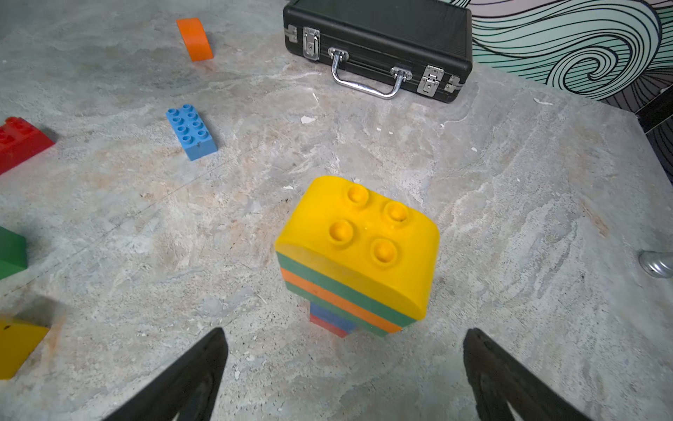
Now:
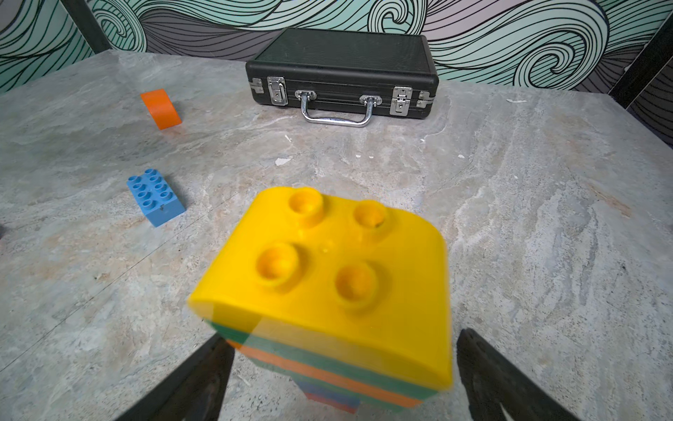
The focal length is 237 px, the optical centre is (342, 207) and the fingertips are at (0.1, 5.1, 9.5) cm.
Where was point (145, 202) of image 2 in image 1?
[185, 137]
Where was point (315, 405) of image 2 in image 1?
[315, 326]
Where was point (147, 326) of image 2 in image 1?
[186, 244]
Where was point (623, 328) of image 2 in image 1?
[563, 322]
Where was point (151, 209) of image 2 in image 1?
[189, 144]
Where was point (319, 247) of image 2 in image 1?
[362, 225]
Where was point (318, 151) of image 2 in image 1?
[342, 117]
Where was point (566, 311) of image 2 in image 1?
[524, 300]
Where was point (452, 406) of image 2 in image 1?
[416, 347]
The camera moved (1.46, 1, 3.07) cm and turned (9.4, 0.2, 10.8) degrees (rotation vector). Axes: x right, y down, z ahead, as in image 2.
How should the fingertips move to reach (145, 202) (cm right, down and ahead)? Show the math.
Same point in image 1: (185, 137)
Lens distortion: small
With the camera's turn undone = (185, 137) rotated by (-9.4, -0.2, -10.8) degrees = (181, 207)
Disparity in x = 181 − 145 = 36 px
Pixels from centre = 181 − 342 = -161 px
Depth = (focal length × move right − pixels from centre × move ahead) / disparity = (237 × 1.46 − (-161) × 3.07) / 36 = (346.02 − (-494.27)) / 36 = 840.29 / 36 = 23.3 cm
Right of the camera = (x − centre x) × depth / focal length = (145 − 342) × 23.3 / 237 = -19.4 cm
Down from the camera = (y − centre y) × depth / focal length = (202 − 207) × 23.3 / 237 = -0.5 cm
Offset = (right, down, depth) − fingertips = (-19.4, -0.5, 23.3) − (0.1, 5.1, 9.5) = (-19.5, -5.6, 13.8) cm
Between the fingers? no
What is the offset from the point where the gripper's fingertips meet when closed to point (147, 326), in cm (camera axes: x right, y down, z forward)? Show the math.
Same point in image 1: (186, 244)
Lens distortion: small
With the camera's turn undone = (186, 244) rotated by (-9.4, -0.2, -10.8) degrees = (191, 316)
Disparity in x = 191 − 147 = 44 px
Pixels from centre = 191 − 342 = -151 px
Depth = (focal length × move right − pixels from centre × move ahead) / disparity = (237 × 1.46 − (-151) × 3.07) / 44 = (346.02 − (-463.57)) / 44 = 809.59 / 44 = 18.4 cm
Right of the camera ≈ -15.2 cm
Down from the camera ≈ 8.6 cm
Offset = (right, down, depth) − fingertips = (-15.2, 8.6, 18.4) − (0.1, 5.1, 9.5) = (-15.3, 3.5, 8.9) cm
Between the fingers? no
